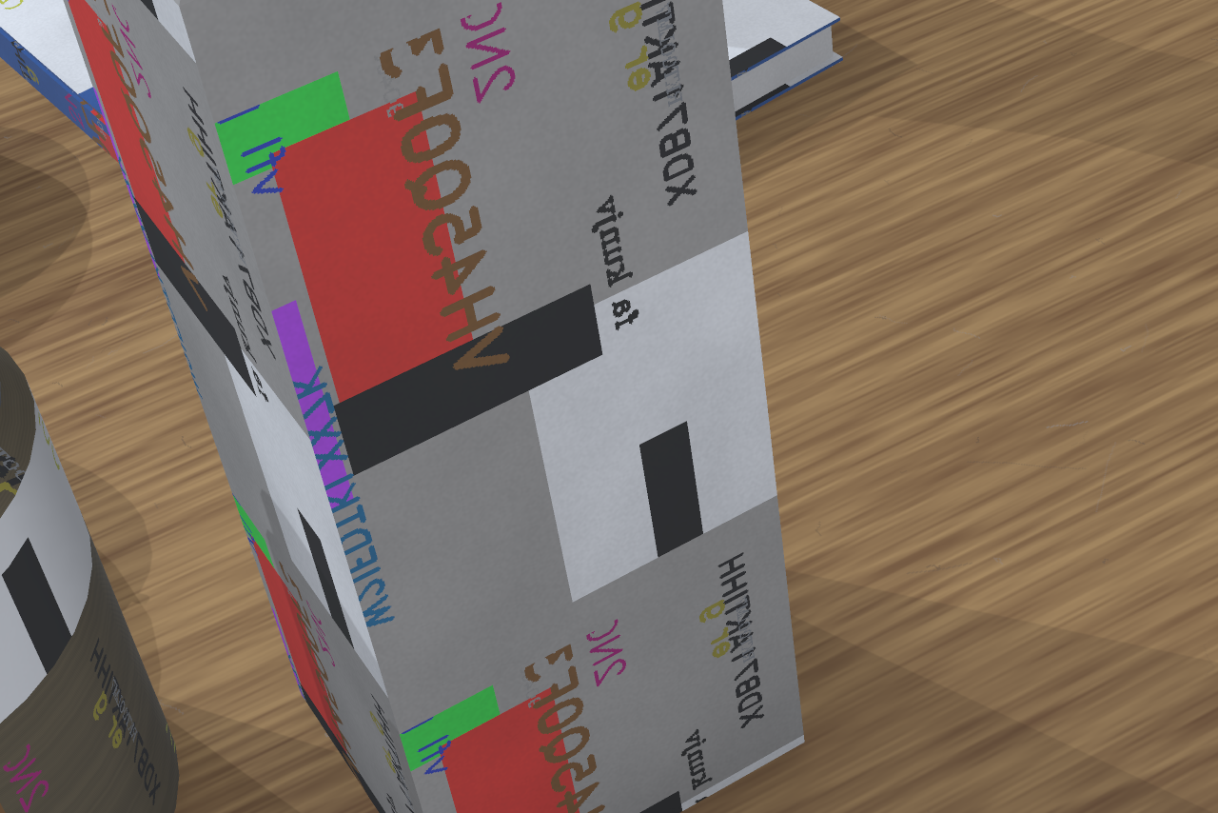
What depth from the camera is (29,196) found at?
577mm

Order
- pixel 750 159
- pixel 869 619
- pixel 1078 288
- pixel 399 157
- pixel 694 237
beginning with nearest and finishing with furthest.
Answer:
pixel 399 157 → pixel 694 237 → pixel 869 619 → pixel 1078 288 → pixel 750 159

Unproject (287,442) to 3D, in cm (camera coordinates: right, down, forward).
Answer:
(-4.7, 0.5, 32.4)

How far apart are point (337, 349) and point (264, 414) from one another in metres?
0.035

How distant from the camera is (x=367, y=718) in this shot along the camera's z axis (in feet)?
1.223

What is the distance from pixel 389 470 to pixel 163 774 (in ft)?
0.381

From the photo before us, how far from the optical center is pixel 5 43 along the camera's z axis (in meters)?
0.618

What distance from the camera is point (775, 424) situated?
47.6 centimetres

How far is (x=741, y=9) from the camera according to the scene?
22.62 inches

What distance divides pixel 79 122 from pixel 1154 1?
0.942 feet

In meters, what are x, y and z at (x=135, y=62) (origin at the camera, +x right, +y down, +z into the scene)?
(-0.064, -0.047, 0.300)

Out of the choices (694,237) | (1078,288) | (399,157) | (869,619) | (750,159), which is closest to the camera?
(399,157)

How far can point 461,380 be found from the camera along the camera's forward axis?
316mm

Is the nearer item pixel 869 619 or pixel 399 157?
pixel 399 157

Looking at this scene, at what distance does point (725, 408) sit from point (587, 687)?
5.5 cm

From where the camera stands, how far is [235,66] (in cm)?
26.9

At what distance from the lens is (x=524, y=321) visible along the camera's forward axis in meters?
0.317

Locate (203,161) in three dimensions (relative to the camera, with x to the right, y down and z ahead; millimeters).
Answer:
(-53, -32, 289)

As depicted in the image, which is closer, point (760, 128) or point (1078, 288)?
point (1078, 288)

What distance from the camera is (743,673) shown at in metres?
0.389

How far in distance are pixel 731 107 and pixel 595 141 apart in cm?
2.2

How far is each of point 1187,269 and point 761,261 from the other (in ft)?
0.317

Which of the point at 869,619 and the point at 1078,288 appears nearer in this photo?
the point at 869,619
